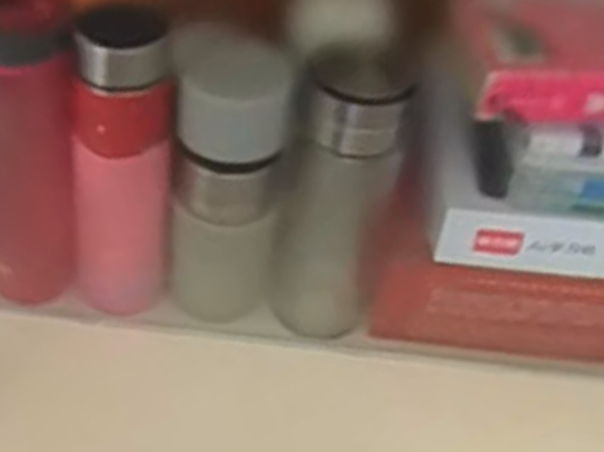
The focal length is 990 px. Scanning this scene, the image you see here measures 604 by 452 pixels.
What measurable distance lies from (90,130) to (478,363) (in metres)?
0.307

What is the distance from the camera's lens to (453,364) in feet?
2.277

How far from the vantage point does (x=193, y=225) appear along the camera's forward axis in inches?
25.92

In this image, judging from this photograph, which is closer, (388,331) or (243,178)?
(243,178)

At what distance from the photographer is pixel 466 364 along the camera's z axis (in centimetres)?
69.6

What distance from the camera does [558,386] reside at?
0.692 meters

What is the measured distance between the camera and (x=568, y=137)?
596 mm

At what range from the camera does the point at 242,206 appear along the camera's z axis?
0.646m

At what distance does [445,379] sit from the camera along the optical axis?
27.06 inches

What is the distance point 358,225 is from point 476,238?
72mm

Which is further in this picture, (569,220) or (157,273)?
(157,273)

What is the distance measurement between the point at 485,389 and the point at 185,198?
237mm

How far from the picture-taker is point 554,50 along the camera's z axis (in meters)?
0.637

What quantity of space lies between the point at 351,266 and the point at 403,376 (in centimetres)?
8.3

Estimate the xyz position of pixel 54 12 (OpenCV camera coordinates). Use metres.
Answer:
(-0.140, -0.122, 0.550)

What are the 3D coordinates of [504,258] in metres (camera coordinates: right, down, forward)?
(0.123, 0.021, 0.645)

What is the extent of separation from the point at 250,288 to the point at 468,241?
5.91 inches

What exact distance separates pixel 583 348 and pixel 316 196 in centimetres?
20.6

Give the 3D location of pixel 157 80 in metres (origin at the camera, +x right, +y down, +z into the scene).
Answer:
(-0.086, -0.087, 0.585)

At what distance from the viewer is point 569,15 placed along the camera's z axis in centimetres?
64.6
